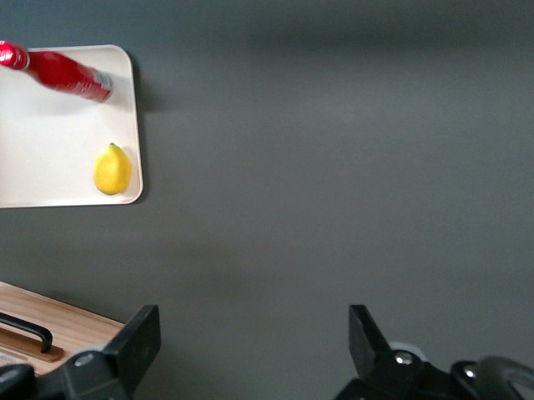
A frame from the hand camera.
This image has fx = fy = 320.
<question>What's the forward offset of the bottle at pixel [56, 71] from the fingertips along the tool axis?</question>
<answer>Approx. 28.8 cm.</answer>
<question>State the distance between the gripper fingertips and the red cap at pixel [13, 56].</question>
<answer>The red cap at pixel [13, 56] is 41.9 cm away.</answer>
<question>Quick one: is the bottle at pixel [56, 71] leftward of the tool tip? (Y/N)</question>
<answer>Y</answer>
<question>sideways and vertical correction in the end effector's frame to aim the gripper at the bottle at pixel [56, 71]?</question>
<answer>Aligning the claw with the bottle at pixel [56, 71] in the end effector's frame takes 27.4 cm left and 18.8 cm up.</answer>
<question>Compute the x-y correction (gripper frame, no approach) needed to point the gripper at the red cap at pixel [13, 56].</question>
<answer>In the end effector's frame, pointing the fingers straight at the red cap at pixel [13, 56] calls for a shift of 28.8 cm left and 19.1 cm up.</answer>
